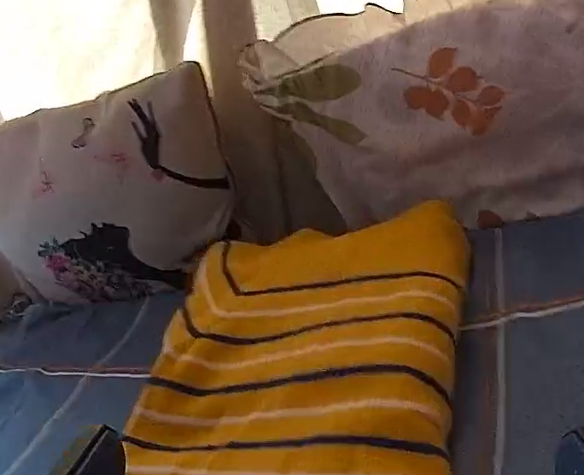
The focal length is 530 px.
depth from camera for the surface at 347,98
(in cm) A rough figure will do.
About 46 centimetres

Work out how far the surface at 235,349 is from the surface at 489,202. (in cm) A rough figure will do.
About 28 centimetres

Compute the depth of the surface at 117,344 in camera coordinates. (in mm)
About 542 millimetres

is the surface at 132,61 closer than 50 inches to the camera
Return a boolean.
True

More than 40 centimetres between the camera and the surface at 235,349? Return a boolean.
False

